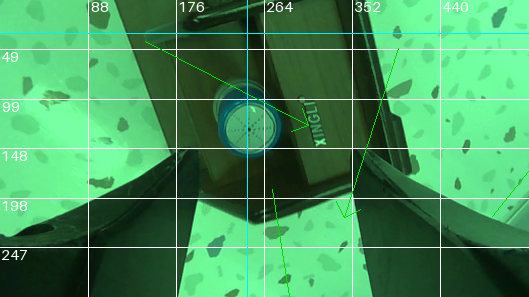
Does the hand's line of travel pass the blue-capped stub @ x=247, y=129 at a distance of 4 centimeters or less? yes
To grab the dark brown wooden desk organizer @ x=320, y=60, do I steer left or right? right
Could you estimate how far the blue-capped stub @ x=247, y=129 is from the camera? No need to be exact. 18 centimeters
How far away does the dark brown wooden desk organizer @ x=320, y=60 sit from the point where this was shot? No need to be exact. 20 centimeters
